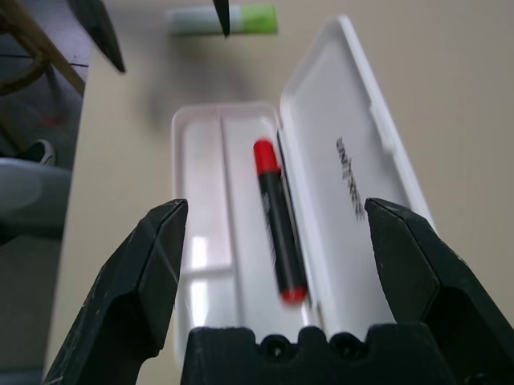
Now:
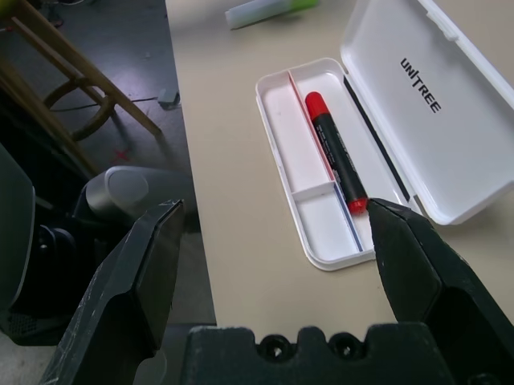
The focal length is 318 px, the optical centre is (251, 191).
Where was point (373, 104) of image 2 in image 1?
[300, 175]
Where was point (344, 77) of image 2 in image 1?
[278, 132]
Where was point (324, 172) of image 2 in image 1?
[228, 247]
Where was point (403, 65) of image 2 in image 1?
[338, 144]
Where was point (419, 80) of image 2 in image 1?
[349, 171]
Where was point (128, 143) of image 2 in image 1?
[61, 112]
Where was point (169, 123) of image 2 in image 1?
hidden
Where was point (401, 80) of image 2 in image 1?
[332, 163]
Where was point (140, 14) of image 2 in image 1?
out of view
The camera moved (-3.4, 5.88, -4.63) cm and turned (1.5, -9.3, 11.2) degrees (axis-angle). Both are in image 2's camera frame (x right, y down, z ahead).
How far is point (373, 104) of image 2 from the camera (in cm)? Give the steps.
In image 1: (300, 175)
Lens distortion: small
Corrected for the turn = (300, 175) rotated by (-1.5, 9.3, -11.2) degrees = (351, 168)
Shift in y = 168 - 104 = 64 px
Pixels from centre = 168 - 191 = -23 px
Depth = (focal length * move down - pixels from centre * move ahead) / shift = (318 * 5.88 - (-23) * (-4.63)) / 64 = (1869.84 - 106.49) / 64 = 1763.35 / 64 = 27.6 cm
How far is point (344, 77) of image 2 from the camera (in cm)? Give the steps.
In image 1: (278, 132)
Lens distortion: small
Corrected for the turn = (278, 132) rotated by (-1.5, 9.3, -11.2) degrees = (319, 130)
Shift in y = 130 - 77 = 53 px
Pixels from centre = 130 - 191 = -61 px
Depth = (focal length * move down - pixels from centre * move ahead) / shift = (318 * 5.88 - (-61) * (-4.63)) / 53 = (1869.84 - 282.43) / 53 = 1587.41 / 53 = 30.0 cm
